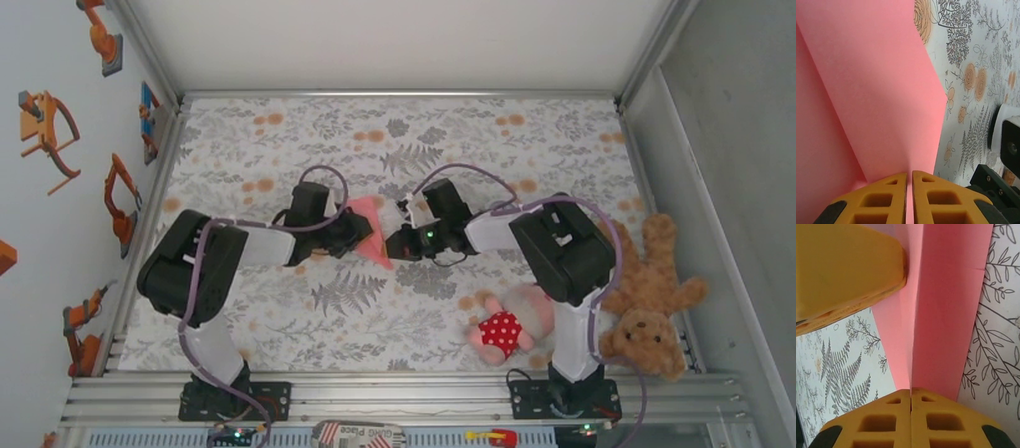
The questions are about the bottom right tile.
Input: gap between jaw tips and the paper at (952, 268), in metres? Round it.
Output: 0.06
